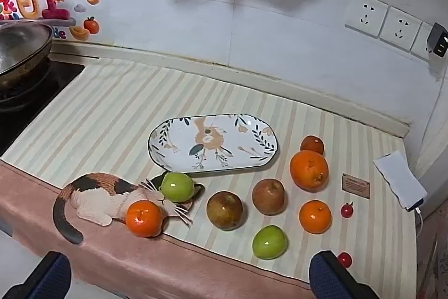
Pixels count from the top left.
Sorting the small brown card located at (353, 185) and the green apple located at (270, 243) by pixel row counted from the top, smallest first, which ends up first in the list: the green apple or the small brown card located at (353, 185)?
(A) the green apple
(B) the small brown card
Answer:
(B) the small brown card
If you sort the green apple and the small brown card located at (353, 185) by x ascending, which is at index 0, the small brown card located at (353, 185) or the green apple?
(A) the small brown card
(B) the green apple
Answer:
(B) the green apple
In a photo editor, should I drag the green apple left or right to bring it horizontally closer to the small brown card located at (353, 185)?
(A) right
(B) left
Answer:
(A) right
